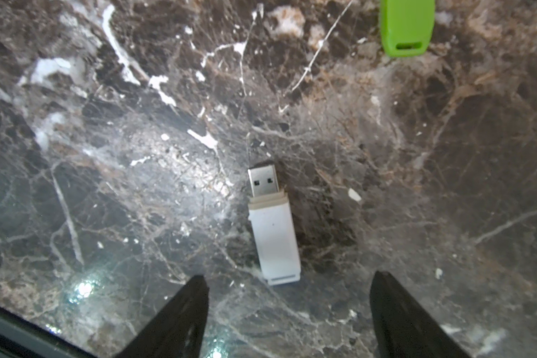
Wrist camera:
What gripper opening do I need for the white USB drive? In centimeters, please.

1.8 centimeters

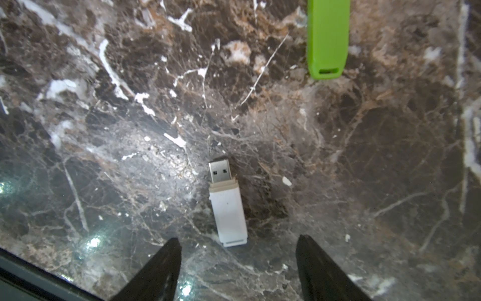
What gripper opening do I need for the usb drive at (224, 193)? In centimeters, please.

1.8 centimeters

